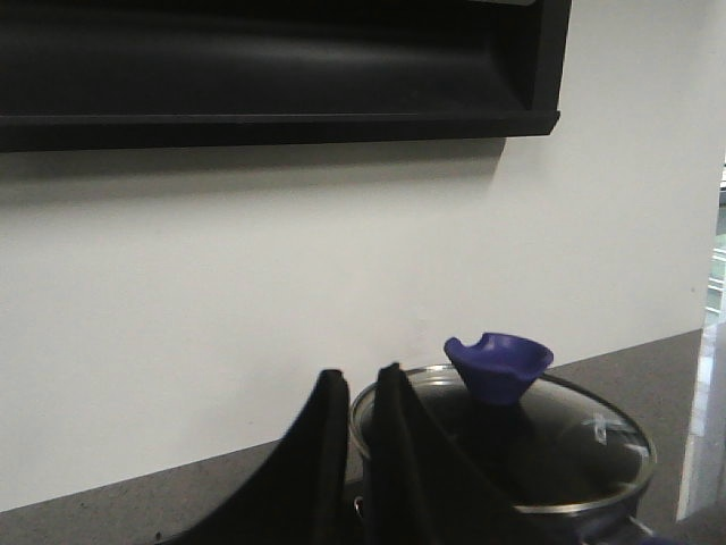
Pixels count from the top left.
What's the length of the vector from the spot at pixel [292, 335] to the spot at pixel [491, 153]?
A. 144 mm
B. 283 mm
B
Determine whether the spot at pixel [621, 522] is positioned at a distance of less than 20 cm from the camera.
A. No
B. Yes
A
